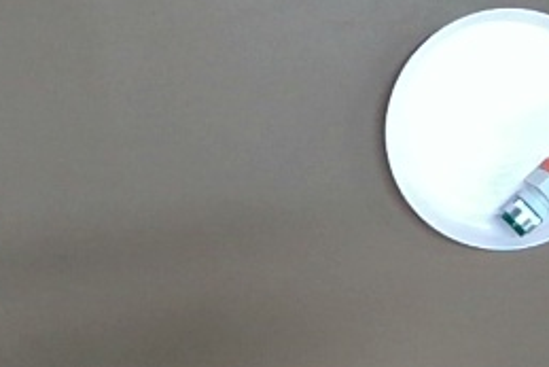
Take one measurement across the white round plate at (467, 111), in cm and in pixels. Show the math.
Actual span ≈ 18.5 cm
Edges: (506, 9), (506, 251)
Apparent span = 251 − 9 = 242 px
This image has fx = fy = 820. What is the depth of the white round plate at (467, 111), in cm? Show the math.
Depth = focal length × actual span / apparent span = 820 × 18.5 / 242 = 62.7 cm
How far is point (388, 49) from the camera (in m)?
0.633
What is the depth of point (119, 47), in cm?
63.1
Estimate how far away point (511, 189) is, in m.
0.640
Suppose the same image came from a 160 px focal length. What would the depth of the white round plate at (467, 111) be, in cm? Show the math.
Depth = focal length × actual span / apparent span = 160 × 18.5 / 242 = 12.2 cm
